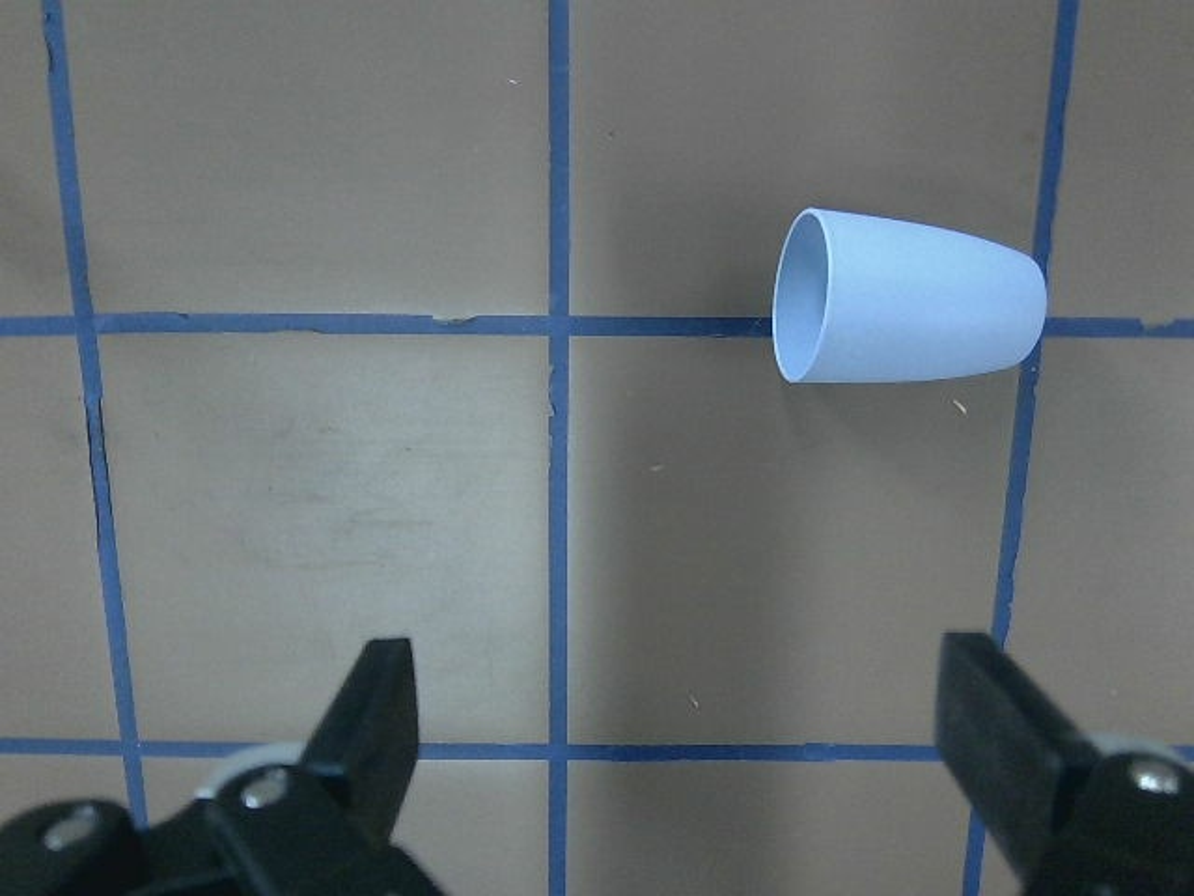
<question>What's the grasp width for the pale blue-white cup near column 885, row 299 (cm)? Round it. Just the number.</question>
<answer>7</answer>
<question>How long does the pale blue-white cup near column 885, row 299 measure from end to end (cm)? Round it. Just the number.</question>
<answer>12</answer>
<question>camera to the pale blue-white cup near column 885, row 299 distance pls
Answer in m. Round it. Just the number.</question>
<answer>0.36</answer>
